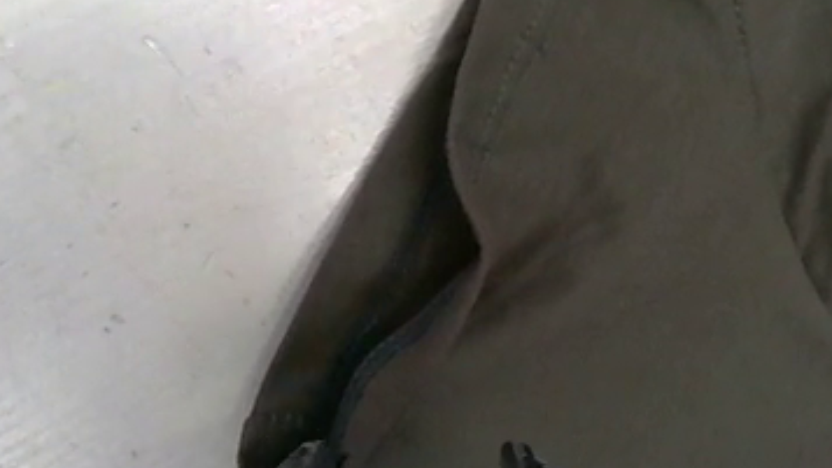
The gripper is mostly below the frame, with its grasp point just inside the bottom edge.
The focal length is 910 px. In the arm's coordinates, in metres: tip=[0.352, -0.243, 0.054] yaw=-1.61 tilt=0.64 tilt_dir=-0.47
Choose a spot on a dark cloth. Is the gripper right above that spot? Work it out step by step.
Dark cloth: pixel (800, 136)
Where the gripper would land: (371, 376)
Error right in the picture ≈ 0.099 m
Error up in the picture ≈ 0.047 m
Picture right, in the arm's axes = (cos(yaw), sin(yaw)) = (cos(-1.61), sin(-1.61)) = (-0.039, -0.999)
Picture up, in the arm's axes = (-sin(yaw), cos(yaw)) = (0.999, -0.039)
Move = error right · picture right + error up · picture up = 0.099 · (-0.039, -0.999) + 0.047 · (0.999, -0.039) = (0.043, -0.101) m
New position = tip + move = (0.352, -0.243) + (0.043, -0.101) = (0.395, -0.344) m
Length of the move = √(0.043² + (-0.101)²) = 0.110 m
Lined up (within 0.02 m)? 0.110 ≥ 0.02, so no
